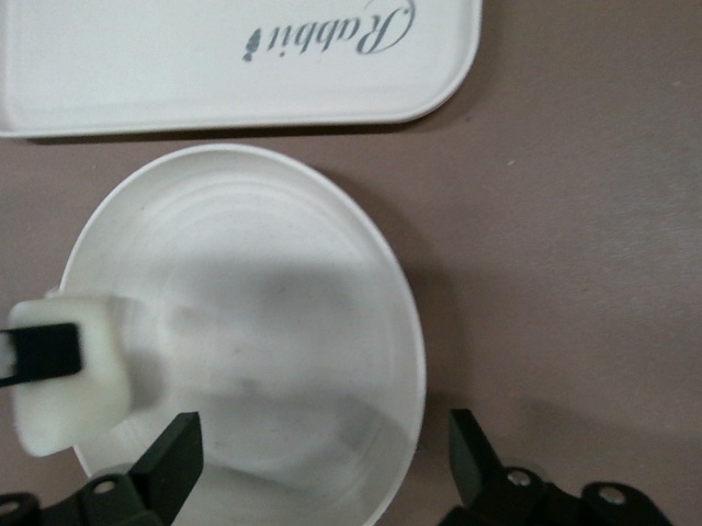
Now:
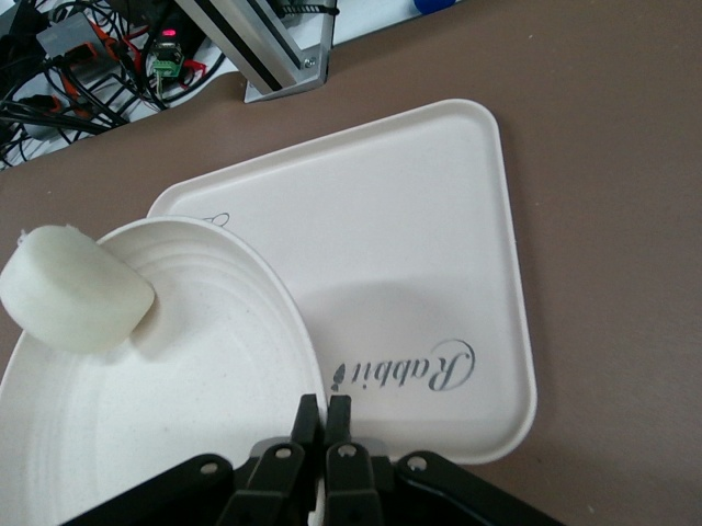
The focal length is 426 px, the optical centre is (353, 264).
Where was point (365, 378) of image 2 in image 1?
[284, 44]
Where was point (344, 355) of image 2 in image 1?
[261, 18]
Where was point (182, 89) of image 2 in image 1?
out of view
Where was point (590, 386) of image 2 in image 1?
[539, 41]
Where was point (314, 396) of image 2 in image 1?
on the gripper
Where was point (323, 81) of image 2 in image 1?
out of view
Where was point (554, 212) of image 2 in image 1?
out of view
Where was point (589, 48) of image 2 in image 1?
out of view
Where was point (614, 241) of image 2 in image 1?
out of view
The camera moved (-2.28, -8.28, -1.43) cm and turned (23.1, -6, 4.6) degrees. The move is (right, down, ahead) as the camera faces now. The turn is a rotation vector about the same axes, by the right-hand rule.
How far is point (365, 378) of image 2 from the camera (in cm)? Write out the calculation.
Same point in image 1: (284, 44)
Lens distortion: small
With the camera's turn undone = (284, 44) rotated by (-23.1, 6, -4.6) degrees = (326, 238)
Shift in y = 238 - 378 = -140 px
Pixels from centre = 238 - 264 = -26 px
Depth = (focal length * move down - pixels from centre * move ahead) / shift = (426 * (-8.28) - (-26) * (-1.43)) / (-140) = (-3527.28 - 37.18) / (-140) = -3564.46 / (-140) = 25.5 cm
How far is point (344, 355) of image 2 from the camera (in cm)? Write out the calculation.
Same point in image 1: (261, 18)
Lens distortion: small
With the camera's turn undone = (261, 18) rotated by (-23.1, 6, -4.6) degrees = (305, 220)
Shift in y = 220 - 355 = -135 px
Pixels from centre = 220 - 264 = -44 px
Depth = (focal length * move down - pixels from centre * move ahead) / shift = (426 * (-8.28) - (-44) * (-1.43)) / (-135) = (-3527.28 - 62.92) / (-135) = -3590.2 / (-135) = 26.6 cm
